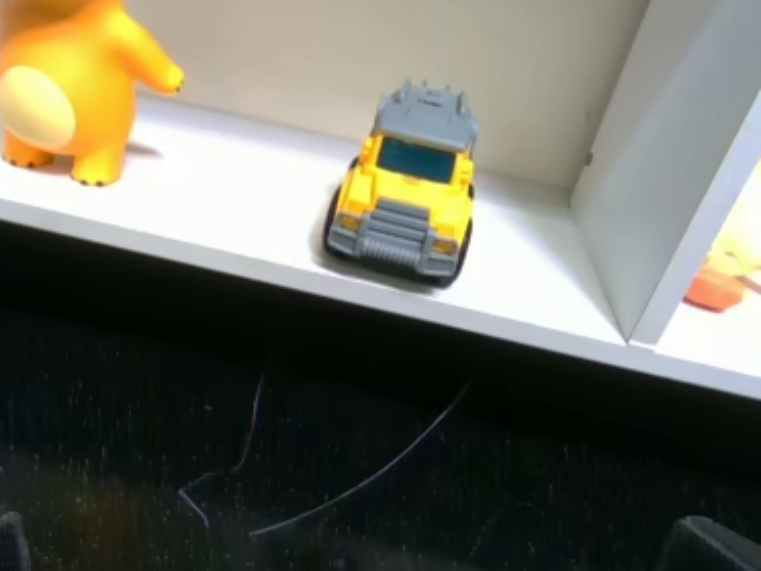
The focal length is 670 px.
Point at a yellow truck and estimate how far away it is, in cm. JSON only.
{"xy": [401, 203], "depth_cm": 27.2}
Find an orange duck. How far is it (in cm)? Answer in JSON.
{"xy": [78, 50], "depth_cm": 29.0}
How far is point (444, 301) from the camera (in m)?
0.296
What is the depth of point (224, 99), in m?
0.455
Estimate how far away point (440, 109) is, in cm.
29.3
